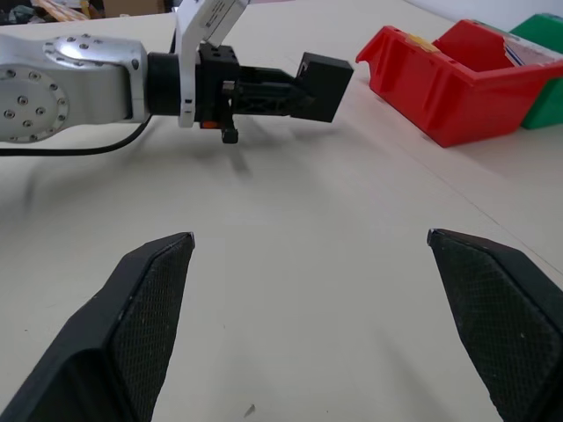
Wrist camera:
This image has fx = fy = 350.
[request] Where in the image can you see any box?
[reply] (320, 83)
